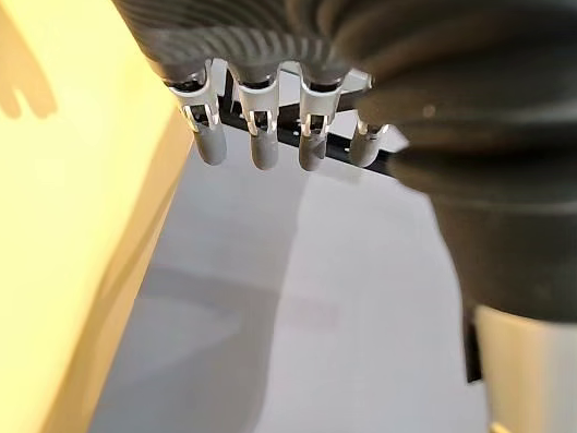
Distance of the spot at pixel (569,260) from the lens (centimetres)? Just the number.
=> 4.7
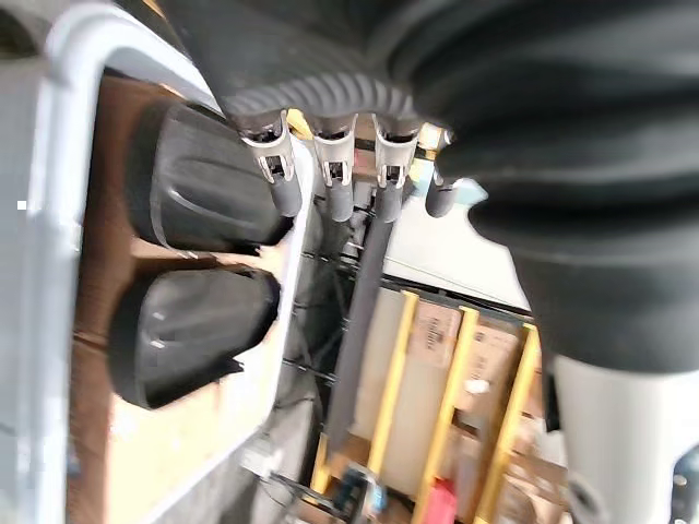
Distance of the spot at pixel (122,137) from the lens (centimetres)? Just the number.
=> 25.6
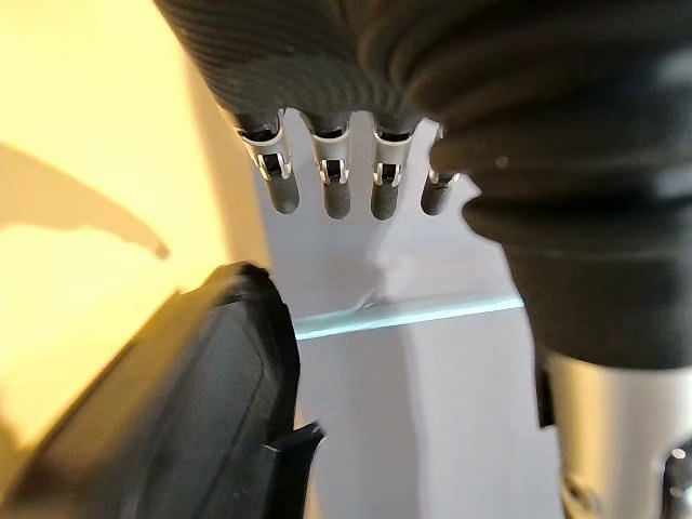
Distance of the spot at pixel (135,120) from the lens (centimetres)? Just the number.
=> 17.5
